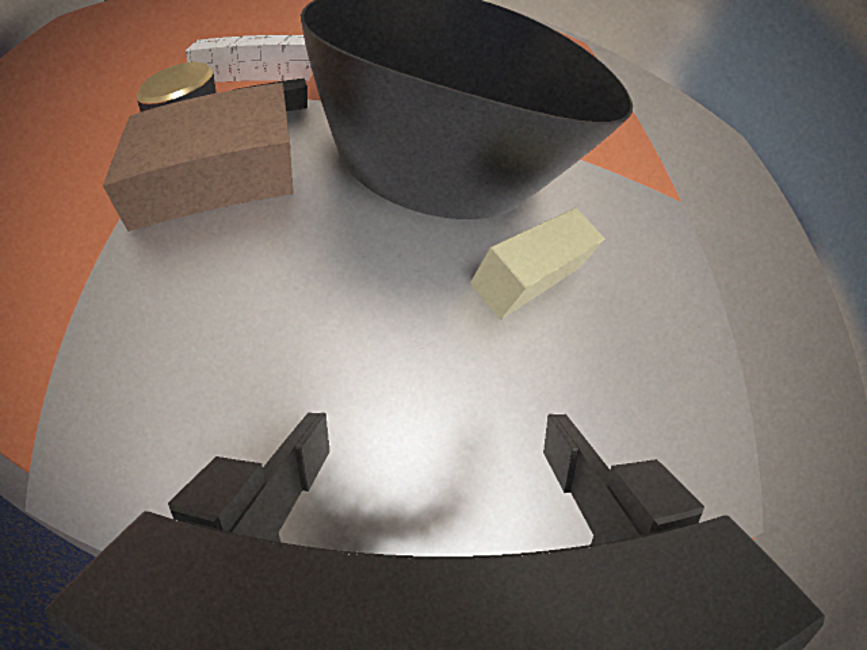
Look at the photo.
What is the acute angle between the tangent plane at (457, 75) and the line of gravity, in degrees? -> About 17 degrees.
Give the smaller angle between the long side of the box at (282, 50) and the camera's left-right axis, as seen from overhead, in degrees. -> About 3 degrees.
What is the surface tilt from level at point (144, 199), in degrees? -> About 90 degrees.
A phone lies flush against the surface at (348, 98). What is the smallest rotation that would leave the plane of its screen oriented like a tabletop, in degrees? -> About 76 degrees.
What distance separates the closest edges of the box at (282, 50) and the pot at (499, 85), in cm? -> About 6.7 cm.
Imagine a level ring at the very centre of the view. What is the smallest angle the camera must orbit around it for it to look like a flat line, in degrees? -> About 60 degrees.
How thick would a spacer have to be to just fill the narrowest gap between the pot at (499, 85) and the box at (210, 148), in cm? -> About 2.6 cm.
